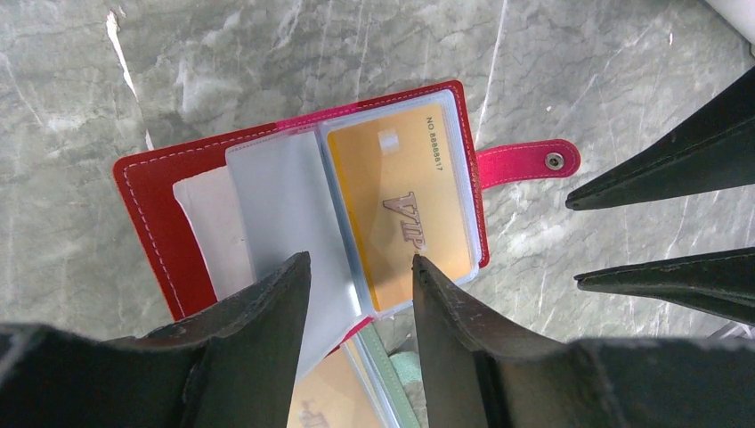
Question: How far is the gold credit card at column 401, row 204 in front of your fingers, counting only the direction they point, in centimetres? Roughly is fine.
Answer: 3 cm.

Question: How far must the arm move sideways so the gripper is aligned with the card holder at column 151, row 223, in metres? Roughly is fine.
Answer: Left 0.07 m.

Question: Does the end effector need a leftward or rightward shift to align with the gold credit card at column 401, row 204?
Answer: Right.

